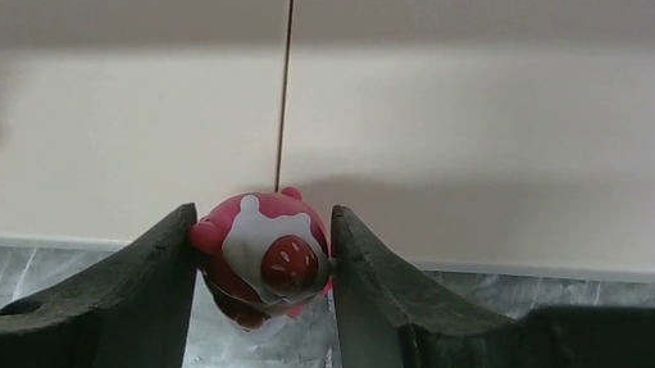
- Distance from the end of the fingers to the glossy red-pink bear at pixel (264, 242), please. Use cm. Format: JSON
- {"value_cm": 2.4}
